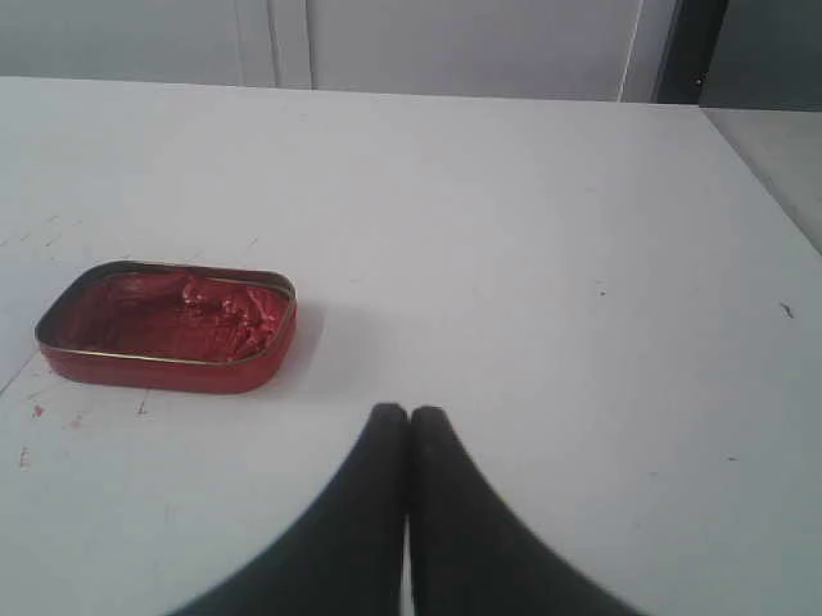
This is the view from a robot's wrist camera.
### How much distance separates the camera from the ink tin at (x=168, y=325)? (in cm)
Somewhere near 35.9 centimeters.

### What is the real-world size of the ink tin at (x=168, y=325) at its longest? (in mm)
About 134 millimeters.

